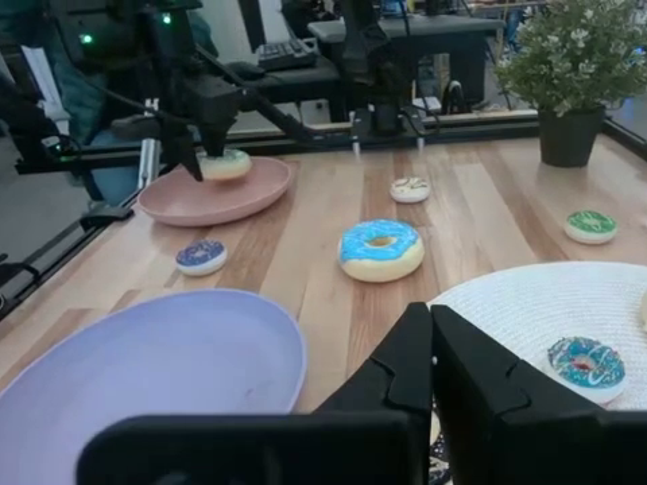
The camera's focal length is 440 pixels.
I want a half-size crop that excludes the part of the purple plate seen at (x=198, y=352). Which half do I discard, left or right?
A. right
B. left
B
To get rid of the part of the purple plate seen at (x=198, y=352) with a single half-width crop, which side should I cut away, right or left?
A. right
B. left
B
